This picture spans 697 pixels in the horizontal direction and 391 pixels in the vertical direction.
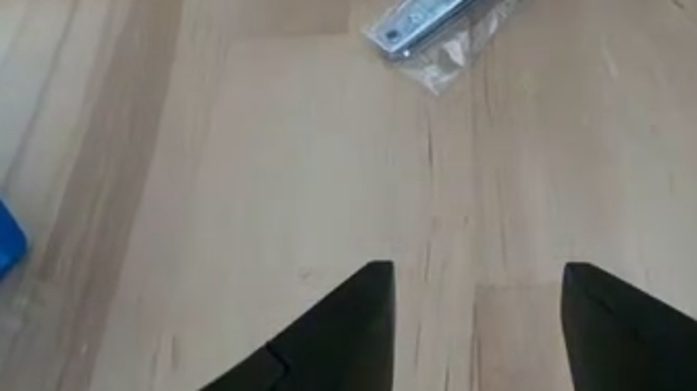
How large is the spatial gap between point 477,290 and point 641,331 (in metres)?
0.122

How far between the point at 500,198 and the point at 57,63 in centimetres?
18.1

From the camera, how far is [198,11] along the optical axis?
278mm

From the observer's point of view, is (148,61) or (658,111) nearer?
(658,111)

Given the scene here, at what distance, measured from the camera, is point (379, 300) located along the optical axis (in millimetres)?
92

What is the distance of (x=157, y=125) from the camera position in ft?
0.816

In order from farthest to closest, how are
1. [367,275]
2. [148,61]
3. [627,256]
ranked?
1. [148,61]
2. [627,256]
3. [367,275]

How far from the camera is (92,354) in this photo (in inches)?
8.13

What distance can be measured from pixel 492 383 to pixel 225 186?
0.354 feet

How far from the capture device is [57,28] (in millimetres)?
285

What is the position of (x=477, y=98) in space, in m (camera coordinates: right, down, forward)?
(0.046, -0.034, 0.233)

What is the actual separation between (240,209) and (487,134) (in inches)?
3.38

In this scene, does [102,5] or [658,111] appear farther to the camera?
[102,5]

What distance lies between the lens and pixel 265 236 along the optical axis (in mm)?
218

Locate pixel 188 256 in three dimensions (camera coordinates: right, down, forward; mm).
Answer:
(-50, 19, 219)

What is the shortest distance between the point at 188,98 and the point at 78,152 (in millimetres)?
42

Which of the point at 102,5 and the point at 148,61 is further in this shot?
the point at 102,5

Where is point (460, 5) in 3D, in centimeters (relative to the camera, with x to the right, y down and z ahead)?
(4.2, -7.1, 24.8)

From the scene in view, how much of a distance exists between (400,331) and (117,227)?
0.329ft

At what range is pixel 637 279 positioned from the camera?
0.623 ft

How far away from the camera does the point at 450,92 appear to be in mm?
236

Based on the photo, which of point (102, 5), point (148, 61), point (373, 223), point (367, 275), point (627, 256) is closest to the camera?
point (367, 275)

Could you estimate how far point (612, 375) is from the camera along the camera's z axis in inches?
3.22
